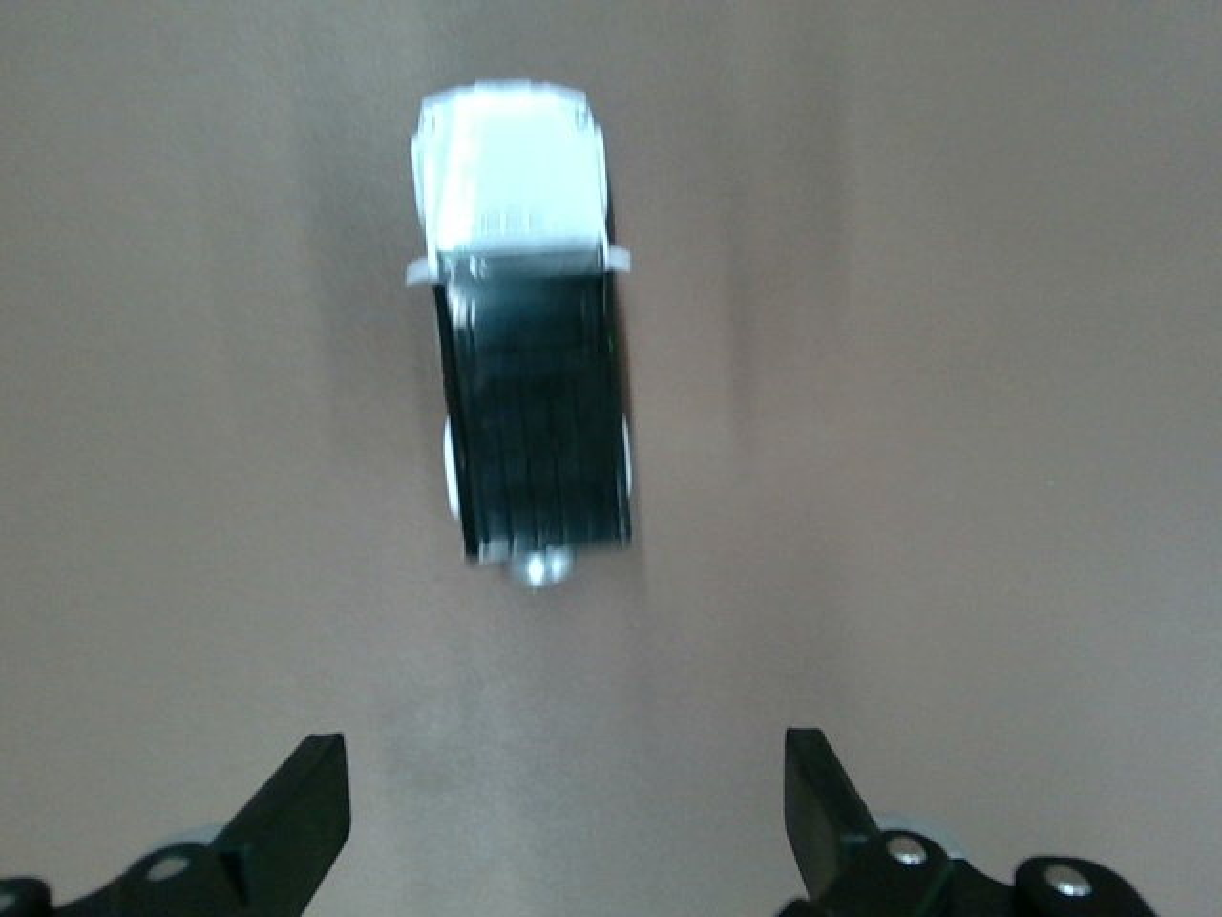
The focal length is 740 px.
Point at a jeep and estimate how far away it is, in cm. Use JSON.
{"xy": [524, 381], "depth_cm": 20.0}
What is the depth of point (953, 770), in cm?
27.5
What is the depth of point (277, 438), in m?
0.222
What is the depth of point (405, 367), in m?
0.224
